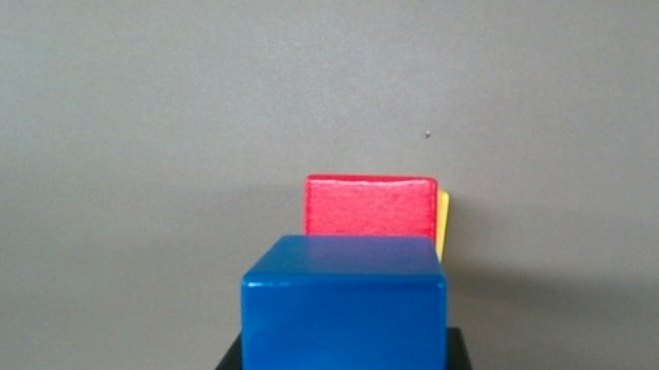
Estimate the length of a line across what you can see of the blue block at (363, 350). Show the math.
Actual size ≈ 5.1 cm
Edges: (241, 350), (446, 350)
Size in pixels = 446 - 241 = 205 px
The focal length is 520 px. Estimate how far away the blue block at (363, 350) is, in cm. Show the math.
Depth = focal length * actual size / size in pixels = 520 * 5.1 / 205 = 12.9 cm
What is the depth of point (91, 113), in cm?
30.4
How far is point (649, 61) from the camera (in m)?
0.280
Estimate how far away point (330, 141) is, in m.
0.293
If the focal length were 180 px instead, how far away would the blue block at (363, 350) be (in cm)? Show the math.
Depth = focal length * actual size / size in pixels = 180 * 5.1 / 205 = 4.5 cm
